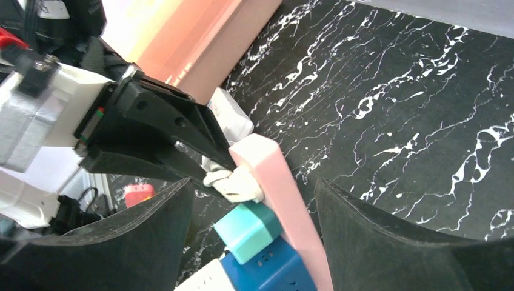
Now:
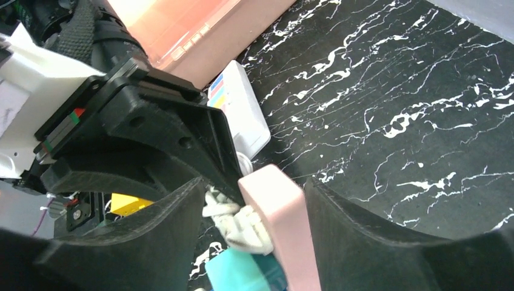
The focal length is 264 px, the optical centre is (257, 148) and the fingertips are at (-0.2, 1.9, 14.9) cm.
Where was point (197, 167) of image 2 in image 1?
[193, 142]
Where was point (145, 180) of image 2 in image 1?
[156, 162]
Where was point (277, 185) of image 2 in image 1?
[261, 145]
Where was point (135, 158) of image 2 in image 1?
[147, 149]
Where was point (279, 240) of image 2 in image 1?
[266, 186]
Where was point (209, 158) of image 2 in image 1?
[201, 134]
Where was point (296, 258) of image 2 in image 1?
[284, 203]
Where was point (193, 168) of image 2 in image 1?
[190, 143]
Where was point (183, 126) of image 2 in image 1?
[177, 111]
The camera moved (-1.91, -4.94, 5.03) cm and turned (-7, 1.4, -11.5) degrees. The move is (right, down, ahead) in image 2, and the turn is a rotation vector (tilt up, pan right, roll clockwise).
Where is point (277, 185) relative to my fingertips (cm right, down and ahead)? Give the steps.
Match in image 1: (261, 145)
Lens distortion: small
Without the rotation = (261, 145) rotated by (7, -1.4, 11.5) degrees = (258, 113)
Shift in y = 113 − 185 = -72 px
Pixels from centre = 113 − 148 = -35 px
Depth = (focal length × move down − pixels from centre × move ahead) / shift = (264 × (-4.94) − (-35) × 5.03) / (-72) = (-1304.16 − (-176.05)) / (-72) = -1128.11 / (-72) = 15.7 cm
Right of the camera = (x − centre x) × depth / focal length = (277 − 257) × 15.7 / 264 = 1.2 cm
Down from the camera = (y − centre y) × depth / focal length = (185 − 148) × 15.7 / 264 = 2.2 cm
From the fingertips = (right, down, depth) − fingertips = (1.2, 2.2, 15.7) − (-0.2, 1.9, 14.9) = (1.4, 0.3, 0.8) cm
Is that point where the fingertips would close? yes
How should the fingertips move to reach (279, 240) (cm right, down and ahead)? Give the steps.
Match in image 1: (266, 186)
Lens distortion: small
Without the rotation = (266, 186) rotated by (7, -1.4, 11.5) degrees = (255, 154)
Shift in y = 154 − 240 = -86 px
Pixels from centre = 154 − 148 = 6 px
Depth = (focal length × move down − pixels from centre × move ahead) / shift = (264 × (-4.94) − 6 × 5.03) / (-86) = (-1304.16 − 30.18) / (-86) = -1334.34 / (-86) = 15.5 cm
Right of the camera = (x − centre x) × depth / focal length = (279 − 257) × 15.5 / 264 = 1.3 cm
Down from the camera = (y − centre y) × depth / focal length = (240 − 148) × 15.5 / 264 = 5.4 cm
From the fingertips = (right, down, depth) − fingertips = (1.3, 5.4, 15.5) − (-0.2, 1.9, 14.9) = (1.5, 3.5, 0.6) cm
Is that point where the fingertips would close? no
